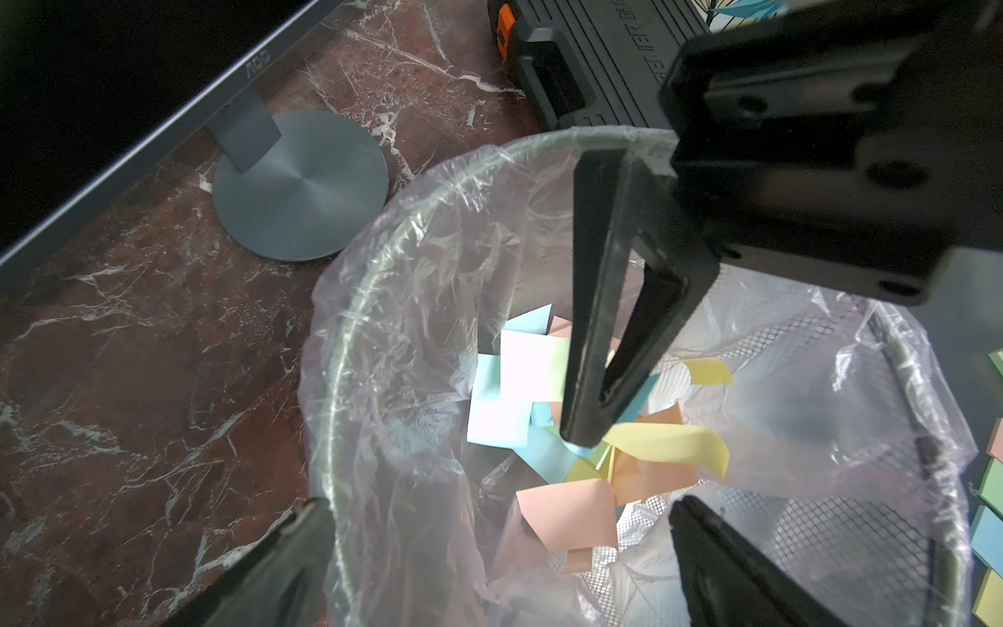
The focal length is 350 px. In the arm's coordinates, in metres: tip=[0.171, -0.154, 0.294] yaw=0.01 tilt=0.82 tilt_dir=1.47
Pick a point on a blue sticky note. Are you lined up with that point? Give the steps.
Blue sticky note: at (545, 453)
Where the gripper would land if lowered vertically: (469, 463)
Offset right in the picture: about 0.060 m
Offset up in the picture: about 0.010 m
Picture right, in the arm's axes = (cos(yaw), sin(yaw)) = (cos(0.01), sin(0.01)) = (1.000, 0.010)
Picture up, in the arm's axes = (-sin(yaw), cos(yaw)) = (-0.010, 1.000)
Move = offset right * picture right + offset up * picture up = 0.060 * (1.000, 0.010) + 0.010 * (-0.010, 1.000) = (0.060, 0.011) m
Target = tip + move = (0.171, -0.154) + (0.060, 0.011) = (0.231, -0.143) m
Length of the move = sqrt(0.060^2 + 0.011^2) = 0.061 m
Lined up (within 0.02 m)? 0.061 >= 0.02, so no
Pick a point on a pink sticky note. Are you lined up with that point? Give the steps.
Pink sticky note: at (569, 512)
Where the gripper would land if lowered vertically: (469, 463)
Offset right in the picture: about 0.071 m
Offset up in the picture: about -0.028 m
Picture right, in the arm's axes = (cos(yaw), sin(yaw)) = (cos(0.01), sin(0.01)) = (1.000, 0.010)
Picture up, in the arm's axes = (-sin(yaw), cos(yaw)) = (-0.010, 1.000)
Move = offset right * picture right + offset up * picture up = 0.071 * (1.000, 0.010) + (-0.028) * (-0.010, 1.000) = (0.071, -0.027) m
Target = tip + move = (0.171, -0.154) + (0.071, -0.027) = (0.242, -0.181) m
Length of the move = sqrt(0.071^2 + (-0.027)^2) = 0.076 m
Lined up (within 0.02 m)? 0.076 >= 0.02, so no
